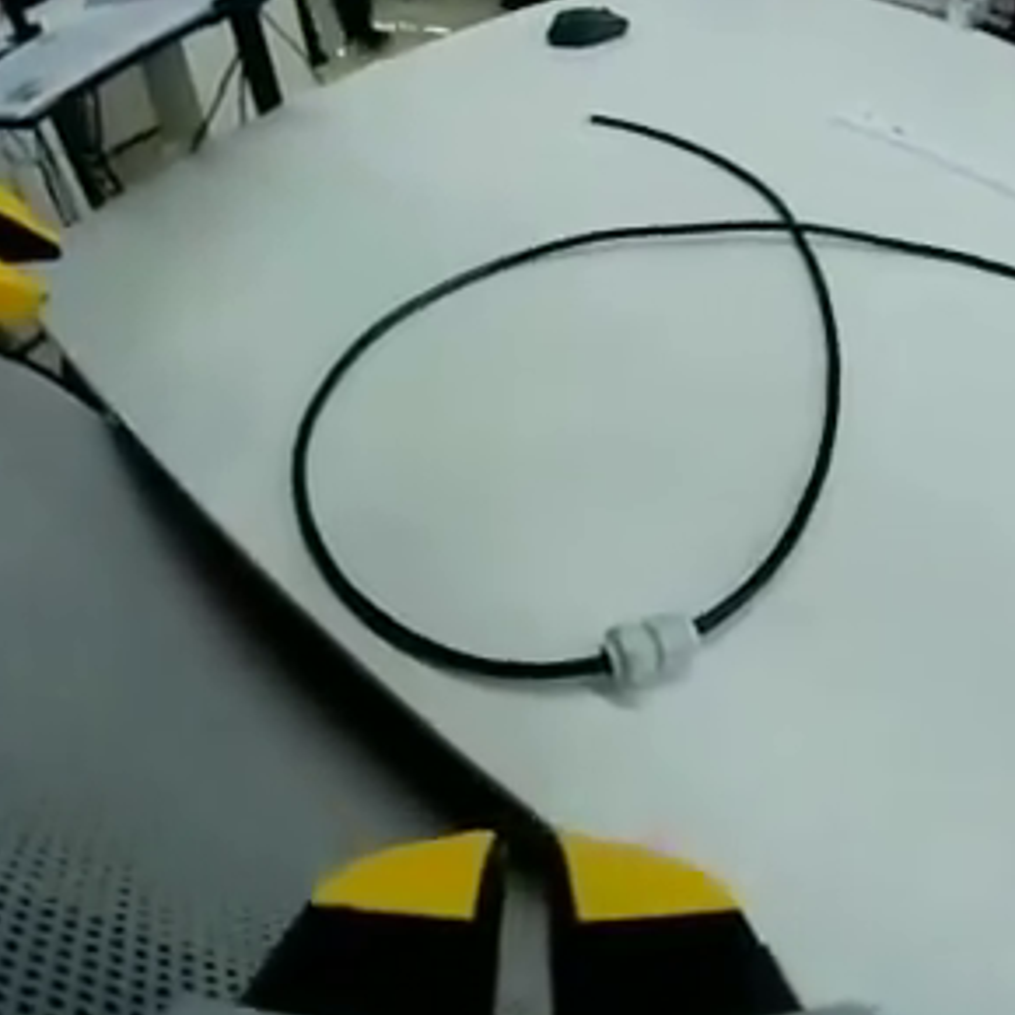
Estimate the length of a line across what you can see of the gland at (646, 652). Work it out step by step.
True size ≈ 3.3 cm
Edge pixels: (603, 652), (694, 652)
Apparent size = 694 − 603 = 91 px
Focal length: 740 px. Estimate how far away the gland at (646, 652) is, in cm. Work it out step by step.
Distance from the camera = focal length × true size ÷ apparent size = 740 × 3.3 ÷ 91 = 26.8 cm
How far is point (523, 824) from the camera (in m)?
0.234
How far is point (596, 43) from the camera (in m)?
0.657
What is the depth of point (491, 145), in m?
0.510
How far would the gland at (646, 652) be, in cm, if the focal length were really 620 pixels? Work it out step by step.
Distance from the camera = focal length × true size ÷ apparent size = 620 × 3.3 ÷ 91 = 22.5 cm
